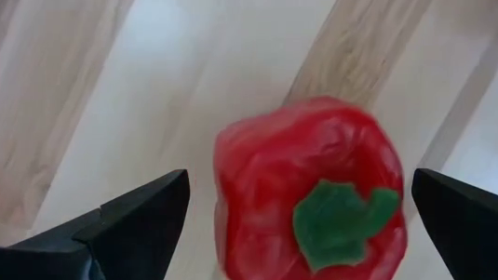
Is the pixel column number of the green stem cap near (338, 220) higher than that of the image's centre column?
Yes.
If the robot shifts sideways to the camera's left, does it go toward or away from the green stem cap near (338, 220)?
Away from.
